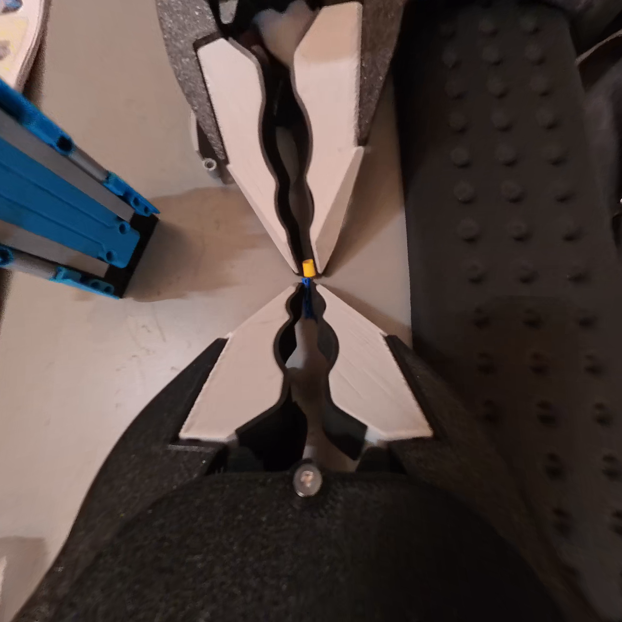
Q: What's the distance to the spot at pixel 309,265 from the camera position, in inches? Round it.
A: Around 6 in.
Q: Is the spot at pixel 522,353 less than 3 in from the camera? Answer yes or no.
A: no
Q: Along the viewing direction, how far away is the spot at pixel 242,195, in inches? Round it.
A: About 7 in.
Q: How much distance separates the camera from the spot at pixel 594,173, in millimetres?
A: I'd say 135 mm.
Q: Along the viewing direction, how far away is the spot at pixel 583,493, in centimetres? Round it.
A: Roughly 11 cm from the viewpoint.
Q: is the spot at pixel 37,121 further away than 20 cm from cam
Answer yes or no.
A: no
